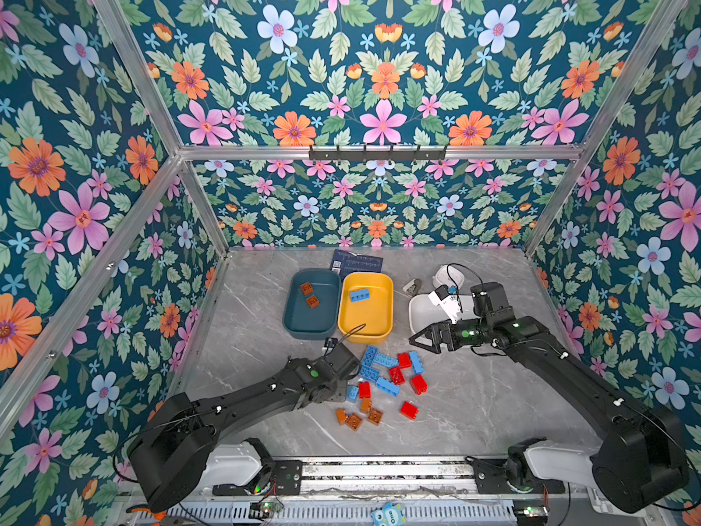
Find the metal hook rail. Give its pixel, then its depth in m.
(316, 152), 0.930 m
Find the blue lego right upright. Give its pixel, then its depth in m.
(417, 364), 0.903 m
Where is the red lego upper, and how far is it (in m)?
(404, 361), 0.927 m
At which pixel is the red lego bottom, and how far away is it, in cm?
(408, 409), 84.7 cm
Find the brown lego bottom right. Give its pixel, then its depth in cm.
(374, 417), 83.8 cm
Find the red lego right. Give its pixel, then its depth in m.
(420, 386), 0.883 m
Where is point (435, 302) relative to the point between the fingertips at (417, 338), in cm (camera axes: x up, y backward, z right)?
9.0, 4.0, 3.5
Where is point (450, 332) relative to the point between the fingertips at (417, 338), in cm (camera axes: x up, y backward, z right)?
3.0, 9.3, 5.4
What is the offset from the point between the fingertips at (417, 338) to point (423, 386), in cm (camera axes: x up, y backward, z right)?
-14.9, -9.3, 3.4
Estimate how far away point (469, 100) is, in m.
0.846
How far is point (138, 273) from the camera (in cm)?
81.7
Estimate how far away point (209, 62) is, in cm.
77.2
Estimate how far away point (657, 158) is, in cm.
73.3
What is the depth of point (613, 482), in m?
0.435
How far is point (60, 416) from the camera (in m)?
0.610
